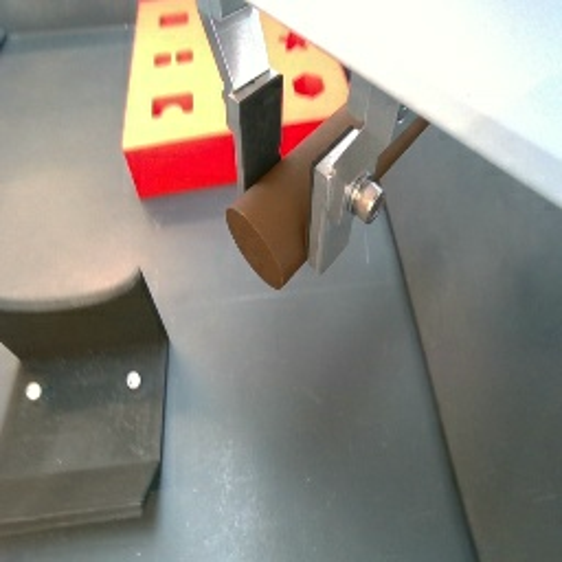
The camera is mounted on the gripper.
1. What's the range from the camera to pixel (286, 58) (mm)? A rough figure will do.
381 millimeters.
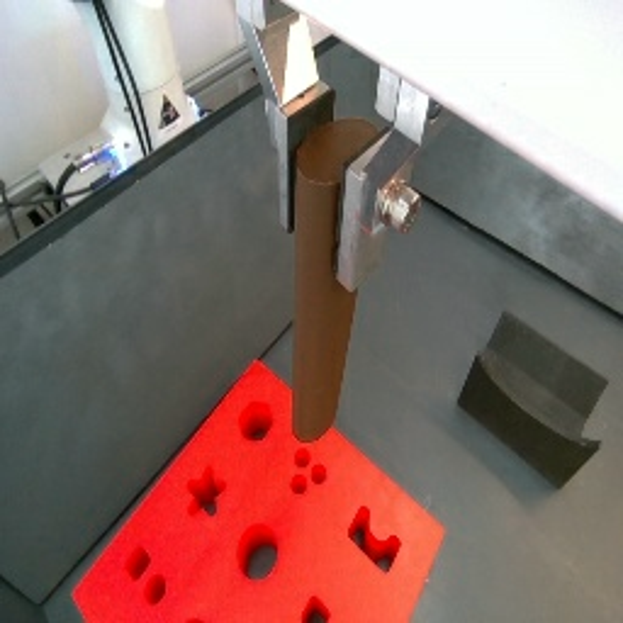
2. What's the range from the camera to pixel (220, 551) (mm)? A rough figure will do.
333 millimeters.
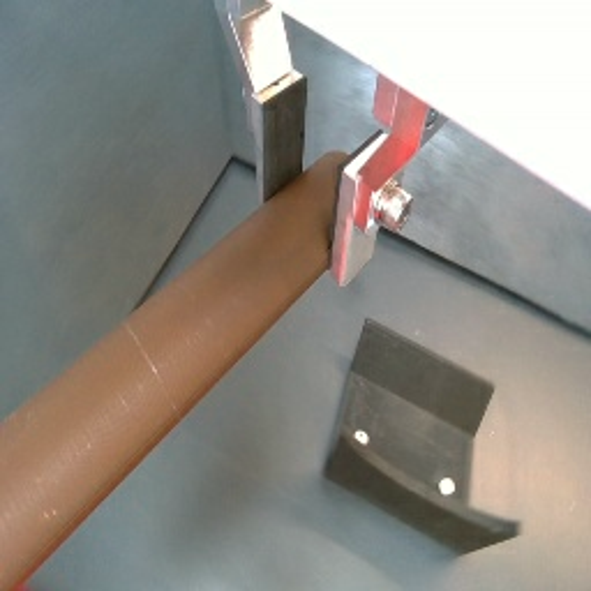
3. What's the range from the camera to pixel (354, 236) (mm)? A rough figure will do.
133 millimeters.
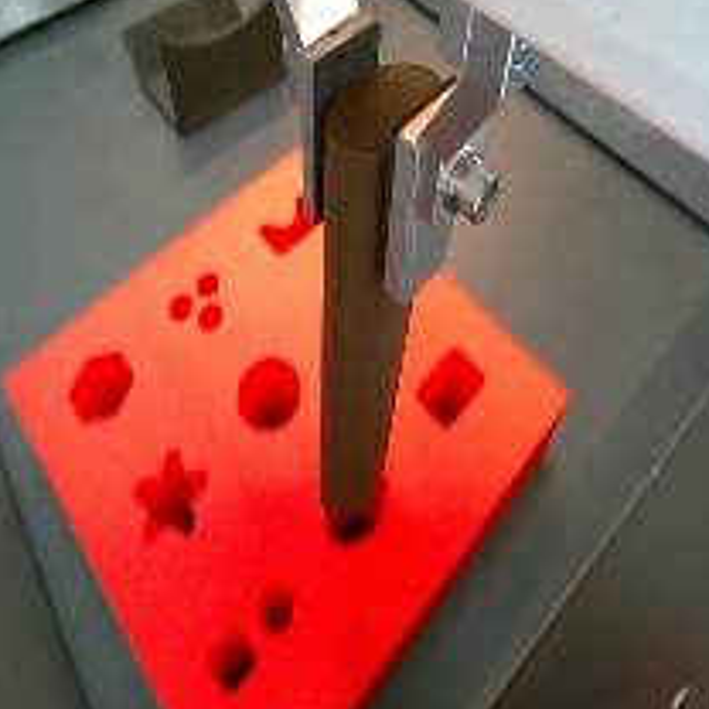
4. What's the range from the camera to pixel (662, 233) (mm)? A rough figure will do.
428 millimeters.
